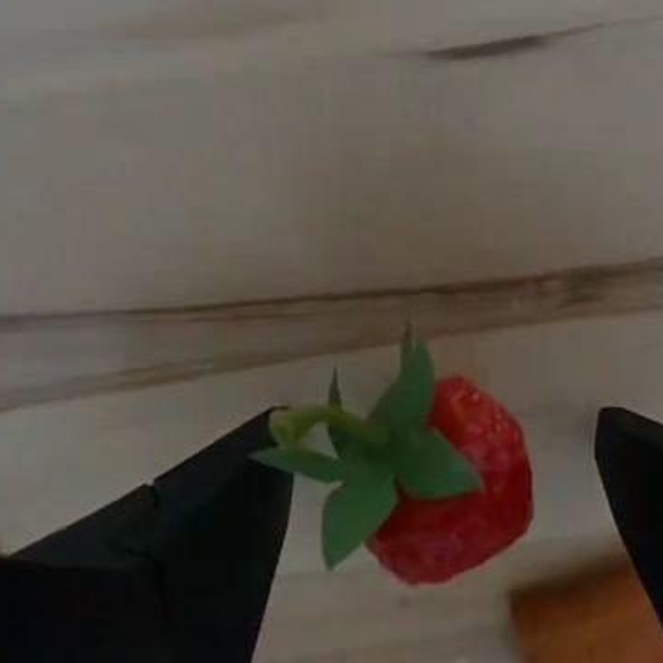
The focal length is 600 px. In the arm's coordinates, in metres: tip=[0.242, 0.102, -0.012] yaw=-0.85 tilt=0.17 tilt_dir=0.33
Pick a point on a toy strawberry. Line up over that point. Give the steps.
Toy strawberry: pixel (446, 490)
Where the gripper would land: (449, 441)
Offset right in the image ≈ -0.005 m
Offset up in the image ≈ 0.002 m
Image right, in the arm's axes = (cos(yaw), sin(yaw)) = (cos(-0.85), sin(-0.85)) = (0.660, -0.751)
Image up, in the arm's axes = (-sin(yaw), cos(yaw)) = (0.751, 0.660)
Move = offset right × image right + offset up × image up = -0.005 × (0.660, -0.751) + 0.002 × (0.751, 0.660) = (-0.002, 0.005) m
New position = tip + move = (0.242, 0.102) + (-0.002, 0.005) = (0.240, 0.107) m
Distance to move = √((-0.002)² + 0.005²) = 0.005 m
Lined up before moving (within 0.02 m)? 0.005 < 0.02, so yes
